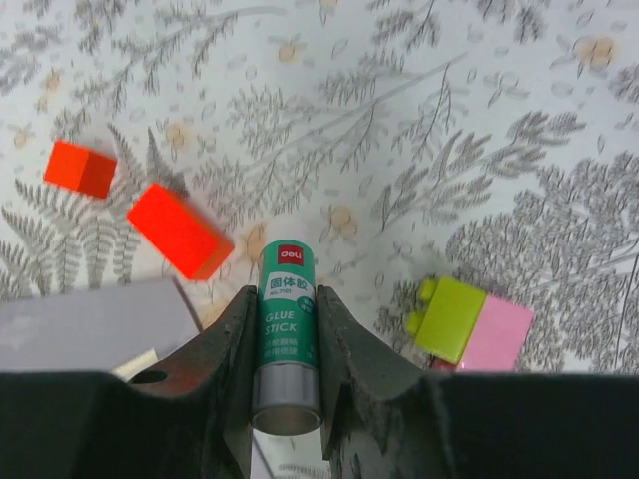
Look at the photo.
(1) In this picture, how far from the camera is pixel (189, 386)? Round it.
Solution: 7 centimetres
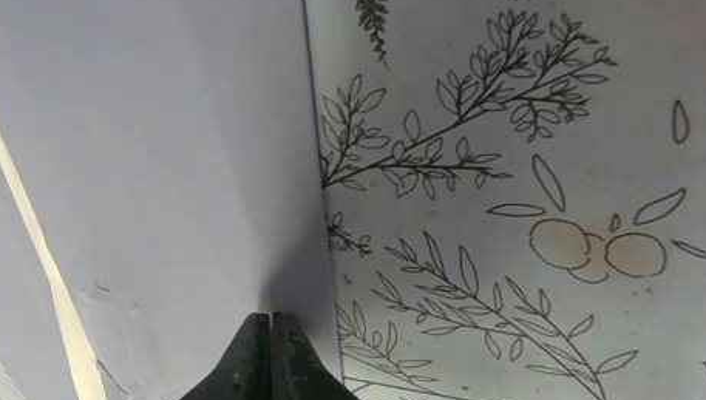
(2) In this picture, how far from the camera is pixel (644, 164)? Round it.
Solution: 9 centimetres
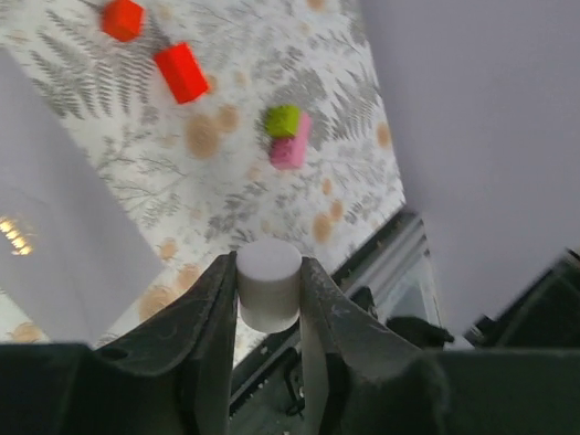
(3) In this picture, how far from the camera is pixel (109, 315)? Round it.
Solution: 40 centimetres
